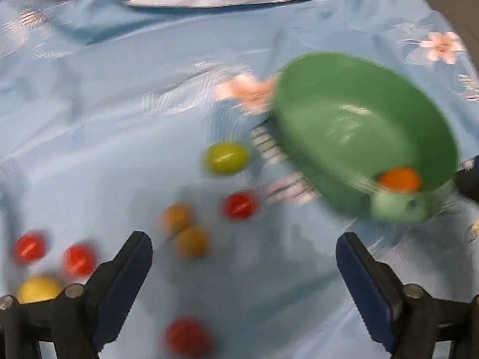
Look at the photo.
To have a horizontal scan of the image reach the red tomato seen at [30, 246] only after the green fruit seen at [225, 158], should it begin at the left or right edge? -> right
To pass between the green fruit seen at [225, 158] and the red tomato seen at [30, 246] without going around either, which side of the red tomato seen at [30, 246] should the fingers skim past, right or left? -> right
